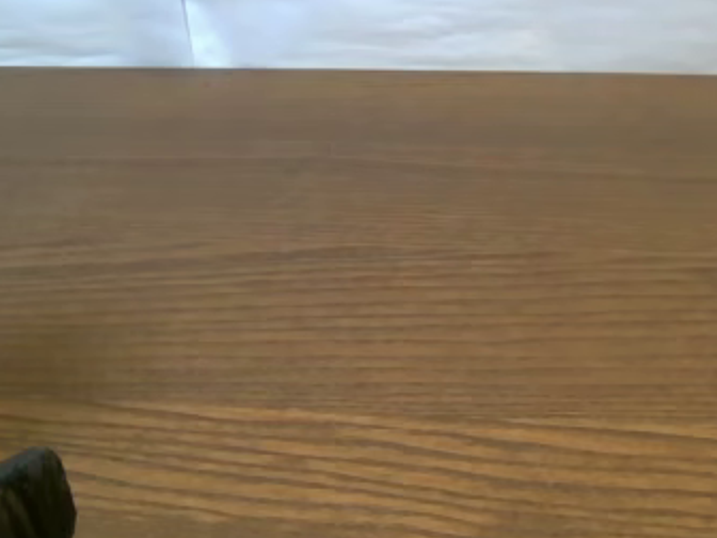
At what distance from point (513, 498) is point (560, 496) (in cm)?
1.8

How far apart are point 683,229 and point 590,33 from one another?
0.764 feet

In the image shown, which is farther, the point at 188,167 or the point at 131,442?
the point at 188,167

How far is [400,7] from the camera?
1.867ft

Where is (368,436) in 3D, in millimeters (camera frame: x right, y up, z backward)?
(5, -71, -295)

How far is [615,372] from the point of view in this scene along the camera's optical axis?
0.315 metres

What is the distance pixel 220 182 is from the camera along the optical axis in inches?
18.41

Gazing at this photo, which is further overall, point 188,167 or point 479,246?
point 188,167

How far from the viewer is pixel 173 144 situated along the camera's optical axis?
512 millimetres

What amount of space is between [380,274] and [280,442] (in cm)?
11.9

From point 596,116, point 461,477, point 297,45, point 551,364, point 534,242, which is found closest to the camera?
point 461,477

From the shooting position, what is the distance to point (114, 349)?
0.346 metres

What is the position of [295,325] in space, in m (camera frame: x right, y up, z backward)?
(-0.031, -0.028, -0.353)

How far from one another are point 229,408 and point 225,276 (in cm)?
9.7

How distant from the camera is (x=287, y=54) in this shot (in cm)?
60.9

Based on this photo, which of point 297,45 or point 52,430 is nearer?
point 52,430

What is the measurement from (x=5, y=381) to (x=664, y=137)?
0.438 metres

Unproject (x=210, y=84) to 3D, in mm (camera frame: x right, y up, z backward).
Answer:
(-124, 155, -597)

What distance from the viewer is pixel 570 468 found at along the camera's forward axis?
0.275 meters

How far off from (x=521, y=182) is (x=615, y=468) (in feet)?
0.730

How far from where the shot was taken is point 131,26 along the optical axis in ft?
2.011

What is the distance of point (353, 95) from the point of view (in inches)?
22.25

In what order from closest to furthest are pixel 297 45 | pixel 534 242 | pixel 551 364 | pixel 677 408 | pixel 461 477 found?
pixel 461 477, pixel 677 408, pixel 551 364, pixel 534 242, pixel 297 45
